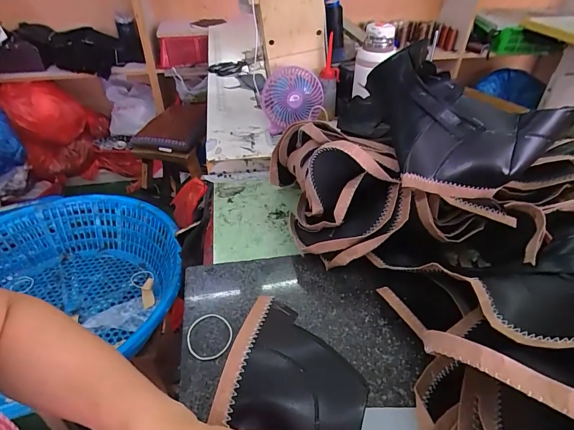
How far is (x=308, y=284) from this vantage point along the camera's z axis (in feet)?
1.520

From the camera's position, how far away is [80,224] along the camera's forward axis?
87.6 cm

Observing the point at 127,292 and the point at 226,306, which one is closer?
the point at 226,306

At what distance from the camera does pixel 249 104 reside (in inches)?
34.22

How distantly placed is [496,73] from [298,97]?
1.392 meters

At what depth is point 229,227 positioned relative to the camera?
1.914 ft

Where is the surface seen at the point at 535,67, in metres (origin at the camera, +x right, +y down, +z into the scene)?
(1.159, -0.687, 1.646)

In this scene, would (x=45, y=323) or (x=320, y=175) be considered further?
(x=320, y=175)

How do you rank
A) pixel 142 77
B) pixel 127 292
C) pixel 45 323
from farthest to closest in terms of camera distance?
pixel 142 77, pixel 127 292, pixel 45 323

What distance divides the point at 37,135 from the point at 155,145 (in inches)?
22.24

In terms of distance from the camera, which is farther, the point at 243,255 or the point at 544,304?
the point at 243,255

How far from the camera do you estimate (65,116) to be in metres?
1.488

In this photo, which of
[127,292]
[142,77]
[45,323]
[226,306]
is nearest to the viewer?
[45,323]

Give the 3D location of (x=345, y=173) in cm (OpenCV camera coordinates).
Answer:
(8.6, -6.1, 51.5)

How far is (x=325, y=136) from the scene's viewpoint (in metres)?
0.483

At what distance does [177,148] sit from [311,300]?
3.003 ft

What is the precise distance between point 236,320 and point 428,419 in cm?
22.3

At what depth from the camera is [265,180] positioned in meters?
0.686

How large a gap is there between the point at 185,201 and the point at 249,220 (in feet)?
0.616

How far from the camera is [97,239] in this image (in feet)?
2.921

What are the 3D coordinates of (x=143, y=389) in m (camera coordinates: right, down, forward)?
(-0.110, 0.134, 0.271)

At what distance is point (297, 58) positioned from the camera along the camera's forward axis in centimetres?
71.6

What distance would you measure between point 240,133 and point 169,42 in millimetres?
926
